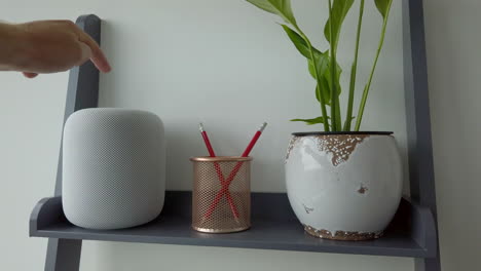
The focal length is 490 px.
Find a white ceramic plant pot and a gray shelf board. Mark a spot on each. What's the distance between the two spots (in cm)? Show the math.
White ceramic plant pot: at (343, 183), depth: about 61.1 cm
Gray shelf board: at (255, 237), depth: about 66.3 cm
Offset across the image: about 13.4 cm
Depth offset = 66.3 - 61.1 = 5.2 cm
Total distance = sqrt(offset across the image^2 + depth offset^2) = sqrt(13.4^2 + 5.2^2) = 14.4 cm
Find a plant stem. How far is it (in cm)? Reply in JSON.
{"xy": [318, 82], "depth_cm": 68.3}
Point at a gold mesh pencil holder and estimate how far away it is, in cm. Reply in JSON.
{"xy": [221, 194], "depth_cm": 70.2}
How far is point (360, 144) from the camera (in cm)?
61.9
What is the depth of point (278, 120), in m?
0.790
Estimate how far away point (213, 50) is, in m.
0.826
